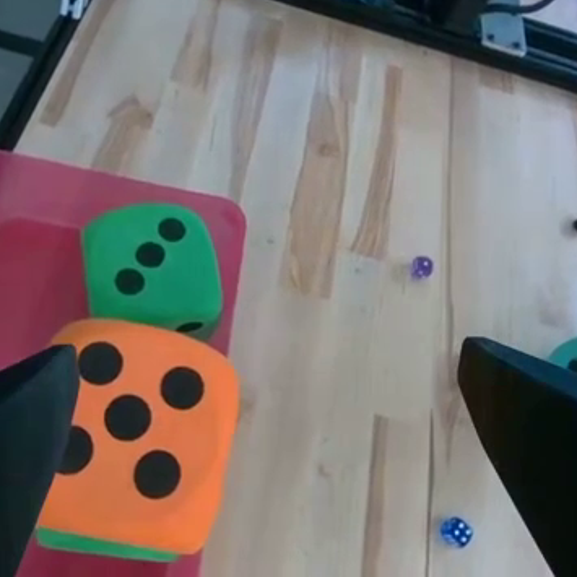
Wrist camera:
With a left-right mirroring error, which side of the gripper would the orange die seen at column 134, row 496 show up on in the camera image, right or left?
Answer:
right
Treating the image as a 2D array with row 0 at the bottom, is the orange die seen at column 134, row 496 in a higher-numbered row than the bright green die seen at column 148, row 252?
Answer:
no
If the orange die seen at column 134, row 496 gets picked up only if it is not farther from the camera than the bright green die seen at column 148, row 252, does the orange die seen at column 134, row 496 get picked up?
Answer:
yes
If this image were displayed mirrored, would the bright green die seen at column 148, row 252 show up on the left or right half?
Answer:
right
